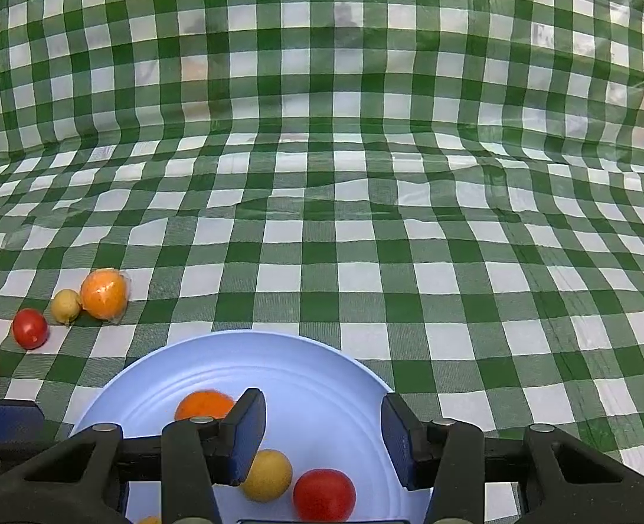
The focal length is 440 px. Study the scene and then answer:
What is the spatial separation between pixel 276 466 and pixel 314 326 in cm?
11.8

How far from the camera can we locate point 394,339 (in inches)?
11.95

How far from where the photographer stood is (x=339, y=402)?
0.252 metres

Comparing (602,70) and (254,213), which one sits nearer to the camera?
(254,213)

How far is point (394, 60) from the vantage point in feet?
1.606

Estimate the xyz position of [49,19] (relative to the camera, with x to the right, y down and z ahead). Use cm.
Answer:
(-34.9, -32.2, 42.7)

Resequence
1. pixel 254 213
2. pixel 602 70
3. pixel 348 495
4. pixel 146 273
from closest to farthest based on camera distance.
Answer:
1. pixel 348 495
2. pixel 146 273
3. pixel 254 213
4. pixel 602 70

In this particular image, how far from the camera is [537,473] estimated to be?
2.68 inches

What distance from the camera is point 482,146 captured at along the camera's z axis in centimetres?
51.4

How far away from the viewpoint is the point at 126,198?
43.0 cm

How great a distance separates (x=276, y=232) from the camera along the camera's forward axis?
38.5 cm

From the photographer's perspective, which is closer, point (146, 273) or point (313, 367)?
point (313, 367)

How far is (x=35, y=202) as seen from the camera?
1.423 feet

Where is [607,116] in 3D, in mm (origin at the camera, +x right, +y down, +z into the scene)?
(392, -209, 496)

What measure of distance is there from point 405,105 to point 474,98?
0.090 m

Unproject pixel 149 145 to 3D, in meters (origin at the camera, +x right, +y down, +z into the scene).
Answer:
(-0.215, -0.149, 0.513)

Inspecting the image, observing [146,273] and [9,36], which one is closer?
[146,273]

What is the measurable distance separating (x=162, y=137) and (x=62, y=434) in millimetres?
396

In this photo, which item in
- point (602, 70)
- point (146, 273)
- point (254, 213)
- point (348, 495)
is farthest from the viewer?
point (602, 70)

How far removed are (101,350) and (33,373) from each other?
5.9cm

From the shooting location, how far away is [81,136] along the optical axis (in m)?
0.514

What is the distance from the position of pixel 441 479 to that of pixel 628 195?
1.796 ft

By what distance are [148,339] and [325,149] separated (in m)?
0.290
